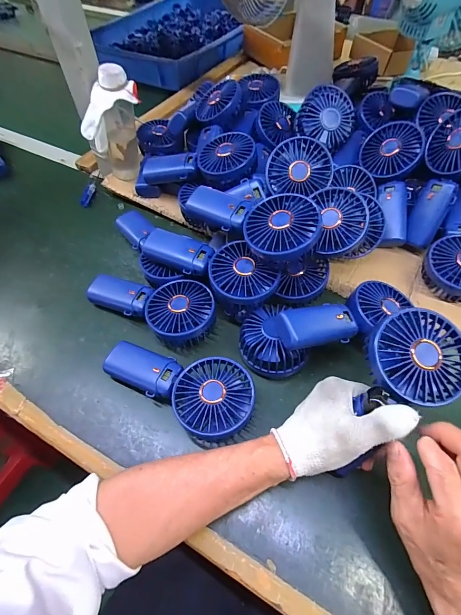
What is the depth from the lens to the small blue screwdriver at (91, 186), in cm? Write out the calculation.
Edges: (99, 170), (83, 207)
Physical size across the line of sight ≈ 7.5 cm
Size in the image = √((99 − 83)² + (207 − 170)²) = 40 px
Focal length ≈ 330 px
Depth = focal length × physical size / size in the image = 330 × 7.5 / 40 = 61.9 cm
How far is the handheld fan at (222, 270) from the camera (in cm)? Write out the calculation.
Edges: (158, 240), (262, 303)
Physical size across the line of sight ≈ 15.9 cm
Size in the image = √((262 − 158)² + (303 − 240)²) = 122 px
Depth = focal length × physical size / size in the image = 330 × 15.9 / 122 = 43.0 cm
